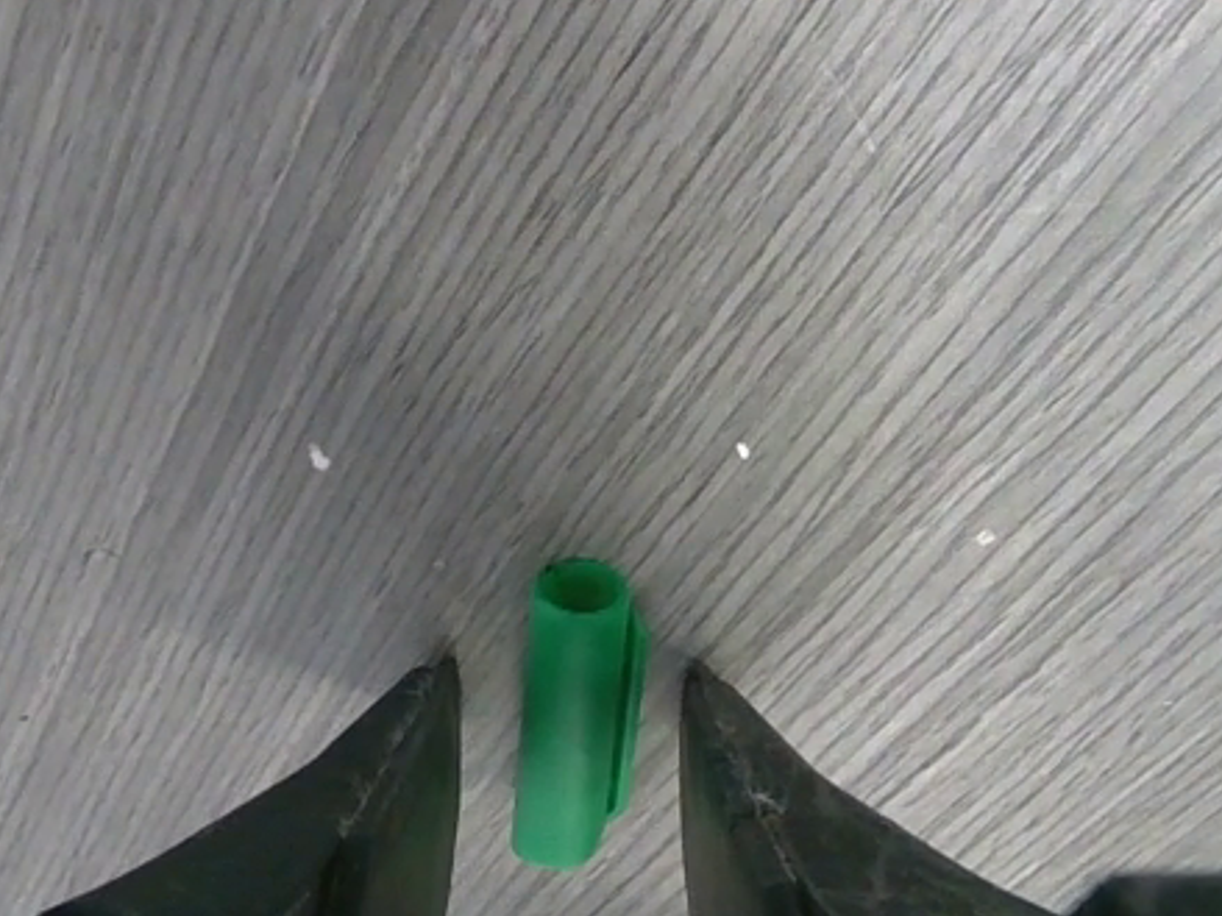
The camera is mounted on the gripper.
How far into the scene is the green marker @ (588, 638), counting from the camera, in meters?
about 0.135 m
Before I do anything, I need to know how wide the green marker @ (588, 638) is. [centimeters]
about 1.4 cm
